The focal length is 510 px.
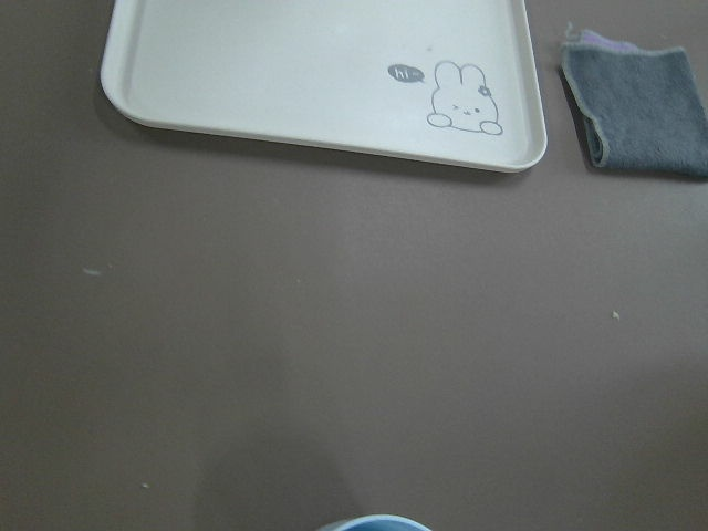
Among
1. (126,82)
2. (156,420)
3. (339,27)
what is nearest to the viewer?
(156,420)

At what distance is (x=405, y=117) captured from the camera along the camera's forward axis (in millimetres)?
370

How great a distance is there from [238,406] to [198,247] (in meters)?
0.096

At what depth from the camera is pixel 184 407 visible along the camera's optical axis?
0.271 metres

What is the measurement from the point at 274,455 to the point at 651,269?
0.293 metres

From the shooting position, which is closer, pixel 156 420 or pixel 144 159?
pixel 156 420

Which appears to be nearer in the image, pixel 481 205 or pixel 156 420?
pixel 156 420

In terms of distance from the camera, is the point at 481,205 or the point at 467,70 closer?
the point at 481,205

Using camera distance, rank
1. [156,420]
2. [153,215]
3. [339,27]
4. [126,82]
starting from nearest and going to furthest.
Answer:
[156,420] < [153,215] < [126,82] < [339,27]

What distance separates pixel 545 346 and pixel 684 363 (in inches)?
4.13

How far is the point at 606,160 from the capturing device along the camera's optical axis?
386 mm

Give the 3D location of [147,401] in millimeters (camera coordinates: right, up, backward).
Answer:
(-108, -69, -269)

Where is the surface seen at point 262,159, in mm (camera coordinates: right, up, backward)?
(-60, 71, -334)

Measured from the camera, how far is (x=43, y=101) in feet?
1.031

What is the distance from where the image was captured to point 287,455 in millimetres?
274

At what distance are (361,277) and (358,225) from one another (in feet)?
0.117

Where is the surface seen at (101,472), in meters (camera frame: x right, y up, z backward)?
(-0.125, -0.101, -0.252)

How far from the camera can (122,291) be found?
285mm

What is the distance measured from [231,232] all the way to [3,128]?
146 millimetres

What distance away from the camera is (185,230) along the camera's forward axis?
30.5 cm

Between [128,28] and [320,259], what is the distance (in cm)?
20.2

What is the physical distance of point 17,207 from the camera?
28.8cm

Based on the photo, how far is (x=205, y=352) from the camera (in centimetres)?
28.4
